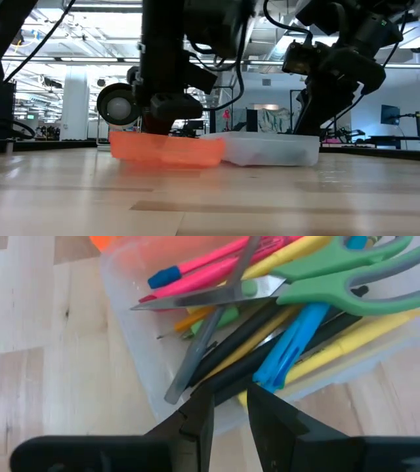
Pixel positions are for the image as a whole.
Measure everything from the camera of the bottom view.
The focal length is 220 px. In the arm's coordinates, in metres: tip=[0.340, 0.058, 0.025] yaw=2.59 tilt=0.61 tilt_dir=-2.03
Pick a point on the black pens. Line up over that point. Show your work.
Black pens: at (242, 340)
Where the gripper would land: (230, 395)
Offset right in the image: about 0.008 m
Offset up in the image: about 0.034 m
Image right, in the arm's axes = (cos(yaw), sin(yaw)) = (cos(2.59), sin(2.59)) = (-0.852, 0.524)
Image up, in the arm's axes = (-sin(yaw), cos(yaw)) = (-0.524, -0.852)
Move = offset right * image right + offset up * image up = 0.008 * (-0.852, 0.524) + 0.034 * (-0.524, -0.852) = (-0.025, -0.025) m
New position = tip + move = (0.340, 0.058) + (-0.025, -0.025) = (0.315, 0.033) m
Length of the move = sqrt((-0.025)^2 + (-0.025)^2) = 0.035 m
Lined up already (within 0.02 m)? 0.035 >= 0.02, so no
